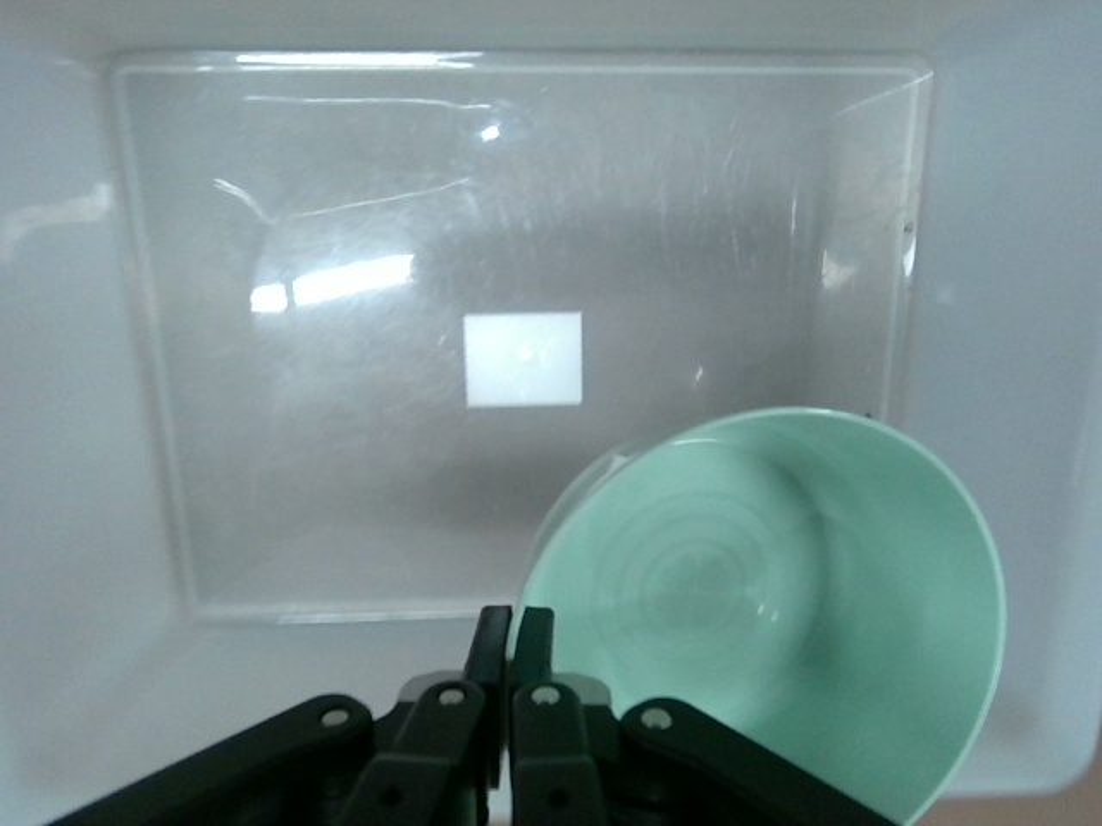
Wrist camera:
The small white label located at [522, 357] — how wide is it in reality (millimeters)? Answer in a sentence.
The small white label located at [522, 357] is roughly 45 millimeters across.
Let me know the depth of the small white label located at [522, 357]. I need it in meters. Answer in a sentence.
The range from the camera to the small white label located at [522, 357] is 0.260 meters.
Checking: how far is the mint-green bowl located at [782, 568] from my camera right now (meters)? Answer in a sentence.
The z-distance from the camera to the mint-green bowl located at [782, 568] is 0.205 meters.
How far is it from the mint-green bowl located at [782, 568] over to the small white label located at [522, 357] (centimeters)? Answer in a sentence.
The distance from the mint-green bowl located at [782, 568] to the small white label located at [522, 357] is 12.2 centimeters.
